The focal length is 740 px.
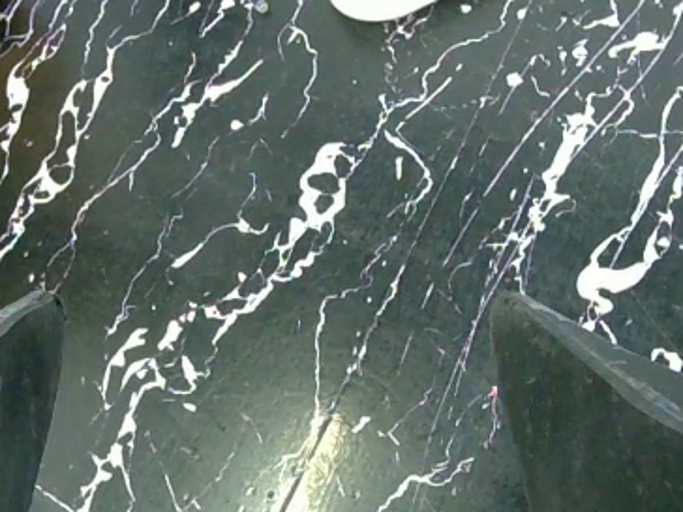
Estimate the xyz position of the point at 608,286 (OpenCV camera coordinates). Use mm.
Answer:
(102, 11, 289)

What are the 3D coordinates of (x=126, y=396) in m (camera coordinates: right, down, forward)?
(-0.098, 0.064, 0.332)

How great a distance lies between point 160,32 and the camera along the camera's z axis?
0.41 metres

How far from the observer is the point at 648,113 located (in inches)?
12.18

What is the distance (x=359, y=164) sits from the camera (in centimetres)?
34.1

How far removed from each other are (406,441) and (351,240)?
3.51 inches

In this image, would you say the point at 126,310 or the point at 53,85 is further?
the point at 53,85

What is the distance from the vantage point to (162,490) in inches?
12.24

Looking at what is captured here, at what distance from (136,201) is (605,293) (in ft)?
0.74

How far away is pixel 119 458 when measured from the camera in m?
0.32

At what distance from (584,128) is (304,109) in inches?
5.12

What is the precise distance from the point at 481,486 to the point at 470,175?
0.420 ft

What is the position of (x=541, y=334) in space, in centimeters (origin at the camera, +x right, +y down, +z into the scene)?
(3.3, 1.3, 12.4)

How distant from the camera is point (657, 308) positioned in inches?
11.08

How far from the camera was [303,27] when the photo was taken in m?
0.38

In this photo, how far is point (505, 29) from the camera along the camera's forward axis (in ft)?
1.13

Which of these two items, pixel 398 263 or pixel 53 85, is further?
pixel 53 85

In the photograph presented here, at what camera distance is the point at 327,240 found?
331 millimetres

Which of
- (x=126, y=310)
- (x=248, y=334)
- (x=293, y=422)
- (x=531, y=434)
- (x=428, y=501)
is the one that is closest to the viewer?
(x=531, y=434)

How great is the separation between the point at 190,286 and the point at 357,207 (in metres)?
0.09

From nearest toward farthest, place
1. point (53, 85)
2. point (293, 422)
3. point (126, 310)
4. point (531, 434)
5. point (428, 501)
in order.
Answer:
1. point (531, 434)
2. point (428, 501)
3. point (293, 422)
4. point (126, 310)
5. point (53, 85)

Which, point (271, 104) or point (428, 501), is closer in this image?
point (428, 501)

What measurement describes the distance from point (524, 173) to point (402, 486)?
0.14m
